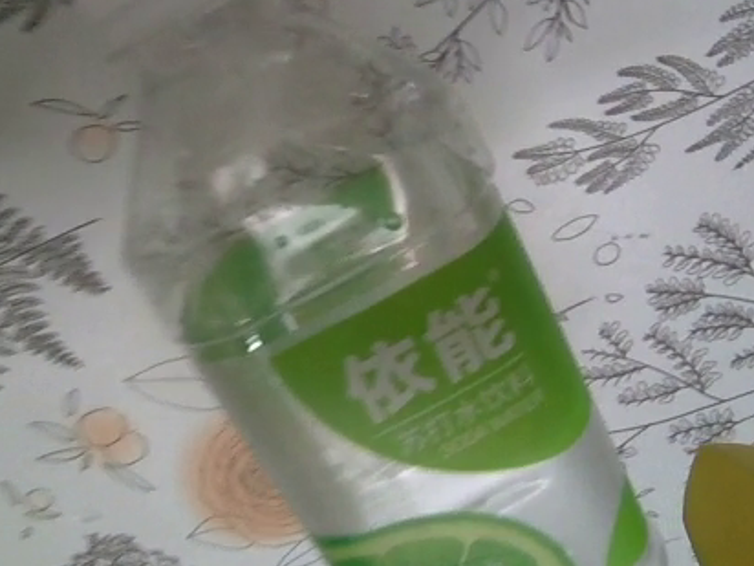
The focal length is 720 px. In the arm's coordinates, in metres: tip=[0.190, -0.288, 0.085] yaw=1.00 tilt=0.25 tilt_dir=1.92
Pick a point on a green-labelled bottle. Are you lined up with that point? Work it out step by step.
Green-labelled bottle: pixel (403, 347)
Where the gripper would land: (316, 425)
Offset right in the image ≈ 0.012 m
Offset up in the image ≈ 0.013 m
Image right, in the arm's axes = (cos(yaw), sin(yaw)) = (cos(1.00), sin(1.00)) = (0.540, 0.841)
Image up, in the arm's axes = (-sin(yaw), cos(yaw)) = (-0.841, 0.540)
Move = offset right * image right + offset up * image up = 0.012 * (0.540, 0.841) + 0.013 * (-0.841, 0.540) = (-0.004, 0.017) m
Target = tip + move = (0.190, -0.288) + (-0.004, 0.017) = (0.186, -0.271) m
Distance to move = sqrt((-0.004)^2 + 0.017^2) = 0.017 m
Lined up (within 0.02 m)? 0.017 < 0.02, so yes
